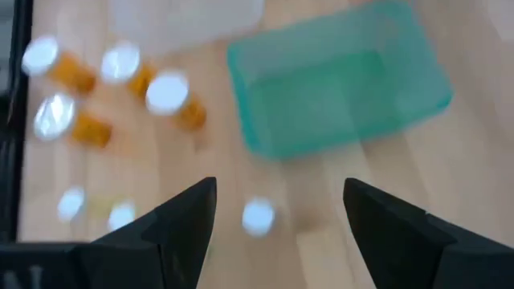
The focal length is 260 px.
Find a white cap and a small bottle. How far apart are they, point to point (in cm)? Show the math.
White cap: pixel (169, 88), depth ≈ 24.1 cm
Small bottle: pixel (49, 61), depth ≈ 29.3 cm
Gap across the image ≈ 16.0 cm
Depth gap = 29.3 − 24.1 = 5.2 cm
Distance = √(gap across the image² + depth gap²) = √(16.0² + 5.2²) = 16.8 cm
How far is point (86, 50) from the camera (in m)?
0.376
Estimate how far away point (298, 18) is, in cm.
32.5
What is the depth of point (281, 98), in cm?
30.4
